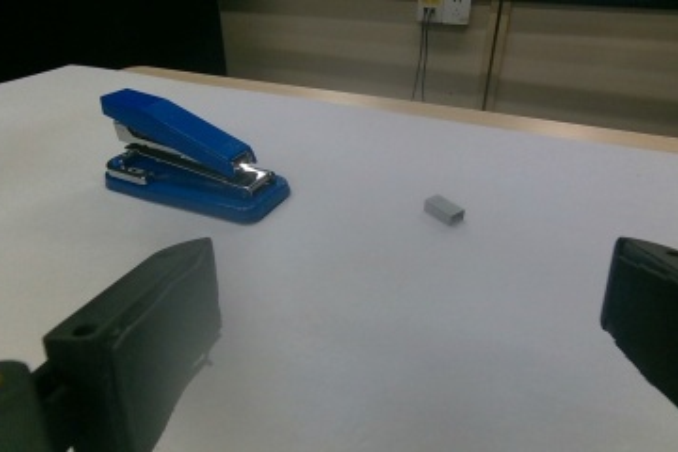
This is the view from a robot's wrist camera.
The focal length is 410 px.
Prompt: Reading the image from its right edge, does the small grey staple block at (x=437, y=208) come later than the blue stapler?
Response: no

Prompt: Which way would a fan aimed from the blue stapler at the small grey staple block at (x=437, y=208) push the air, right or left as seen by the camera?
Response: right

